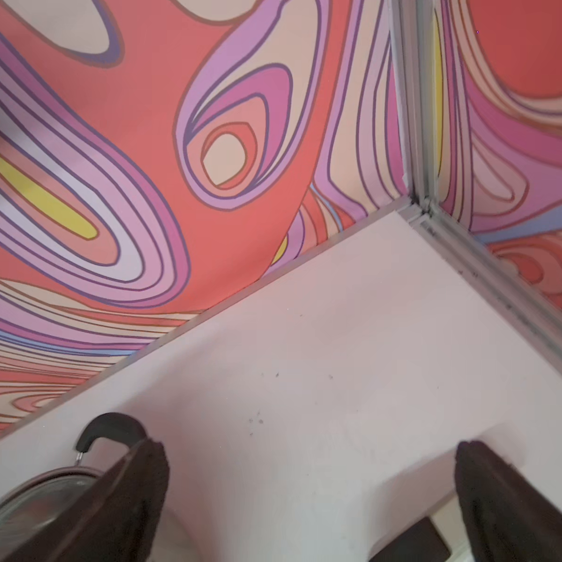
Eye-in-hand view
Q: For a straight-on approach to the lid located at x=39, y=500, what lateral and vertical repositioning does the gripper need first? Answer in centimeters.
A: 26.0 cm left; 21.1 cm down
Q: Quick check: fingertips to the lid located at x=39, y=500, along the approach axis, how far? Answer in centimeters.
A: approx. 11.0 cm
